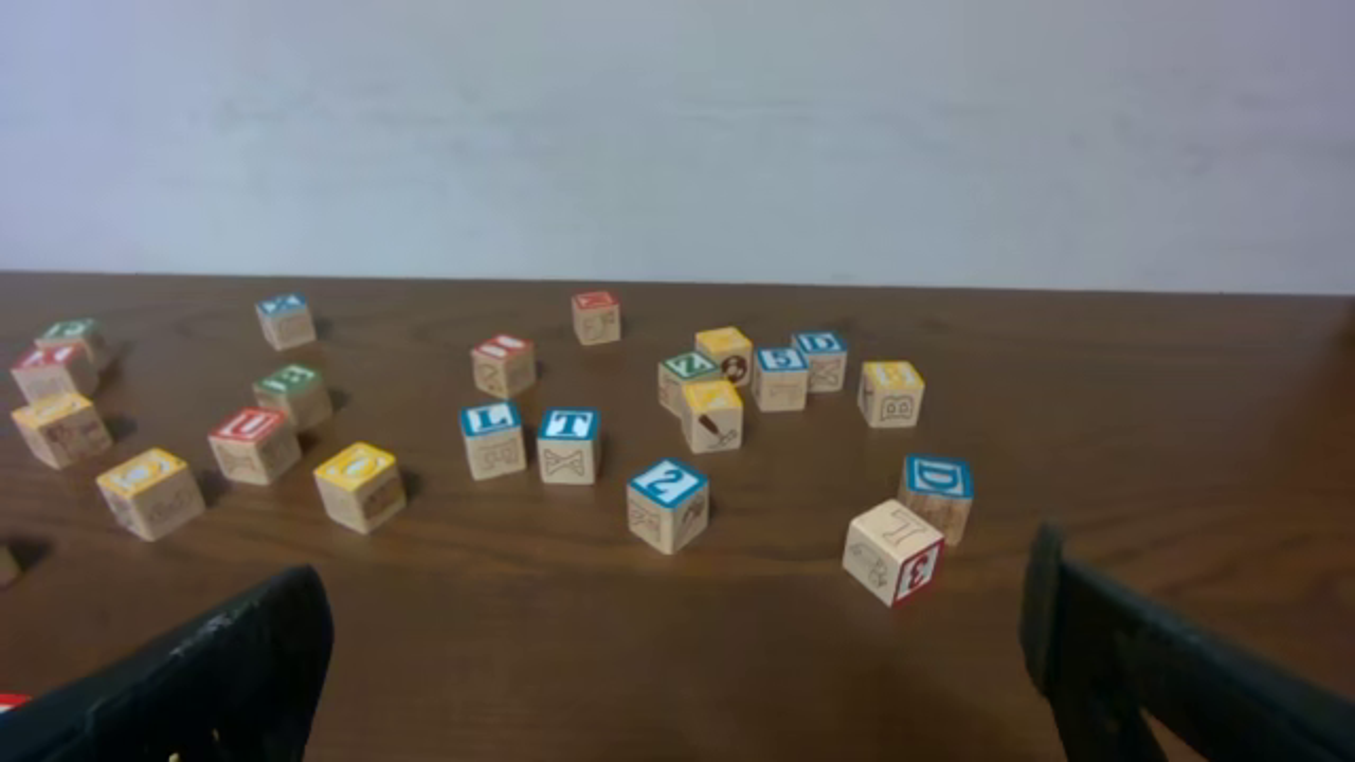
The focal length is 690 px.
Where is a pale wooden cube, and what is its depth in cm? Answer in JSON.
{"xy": [149, 487], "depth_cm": 33.6}
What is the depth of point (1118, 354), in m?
0.510
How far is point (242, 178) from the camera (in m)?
0.588
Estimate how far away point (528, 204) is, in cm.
58.7
